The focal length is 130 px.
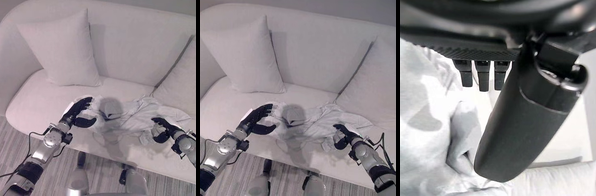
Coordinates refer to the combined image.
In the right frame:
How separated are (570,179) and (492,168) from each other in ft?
1.97

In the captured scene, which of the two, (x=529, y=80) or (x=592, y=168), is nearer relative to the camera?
(x=529, y=80)

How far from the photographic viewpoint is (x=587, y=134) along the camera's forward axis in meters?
0.68

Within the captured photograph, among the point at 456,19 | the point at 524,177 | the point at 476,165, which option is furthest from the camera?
the point at 524,177

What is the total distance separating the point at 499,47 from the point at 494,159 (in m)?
0.07

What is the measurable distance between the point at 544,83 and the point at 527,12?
27mm

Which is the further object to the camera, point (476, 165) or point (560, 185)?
point (560, 185)

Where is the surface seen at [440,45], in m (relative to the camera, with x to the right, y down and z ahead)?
(-0.026, -0.024, 0.058)

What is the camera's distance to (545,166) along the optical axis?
1.808 ft

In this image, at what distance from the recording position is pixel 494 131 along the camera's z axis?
7.8 cm

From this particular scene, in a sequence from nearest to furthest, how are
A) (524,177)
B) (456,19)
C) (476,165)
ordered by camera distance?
(456,19)
(476,165)
(524,177)

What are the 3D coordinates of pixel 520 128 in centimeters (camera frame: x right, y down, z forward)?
(1.2, 1.6, 6.9)

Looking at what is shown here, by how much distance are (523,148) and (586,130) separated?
764 mm

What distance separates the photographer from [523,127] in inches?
2.68

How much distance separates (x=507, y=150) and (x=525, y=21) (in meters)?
0.07

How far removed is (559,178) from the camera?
1.675ft

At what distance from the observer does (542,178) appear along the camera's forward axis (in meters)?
0.48

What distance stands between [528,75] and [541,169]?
55.5 centimetres

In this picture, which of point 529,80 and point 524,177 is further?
point 524,177

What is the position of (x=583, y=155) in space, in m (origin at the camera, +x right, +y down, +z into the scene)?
(0.429, 0.292, 0.653)

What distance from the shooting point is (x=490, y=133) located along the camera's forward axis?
8.1 cm

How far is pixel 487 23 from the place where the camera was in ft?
0.16

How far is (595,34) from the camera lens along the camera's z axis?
52mm
